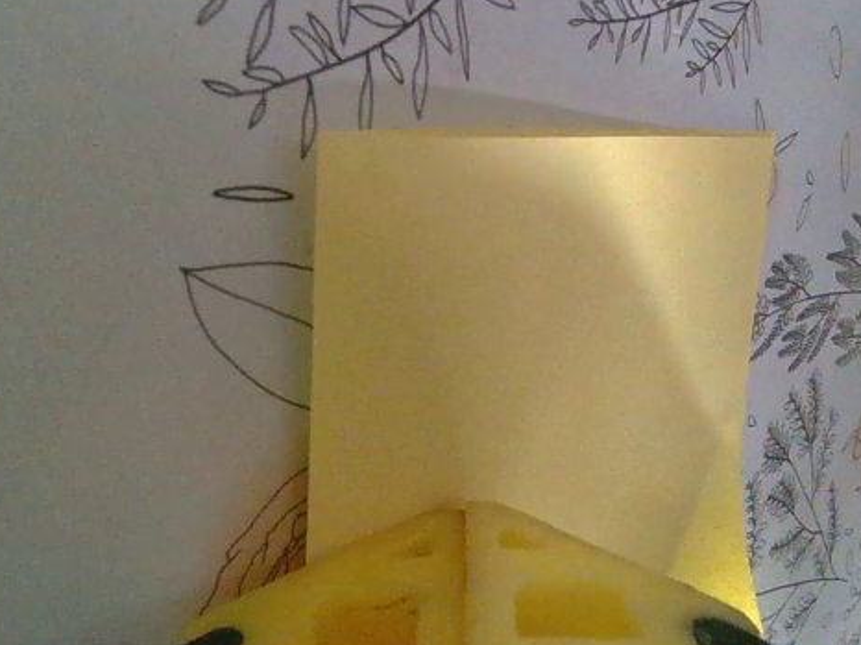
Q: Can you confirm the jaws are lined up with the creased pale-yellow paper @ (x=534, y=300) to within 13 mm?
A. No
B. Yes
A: A
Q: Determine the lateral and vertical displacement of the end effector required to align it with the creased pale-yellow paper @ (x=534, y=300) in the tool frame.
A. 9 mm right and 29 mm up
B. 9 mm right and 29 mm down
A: A
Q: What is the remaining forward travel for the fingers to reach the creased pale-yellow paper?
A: 13 mm
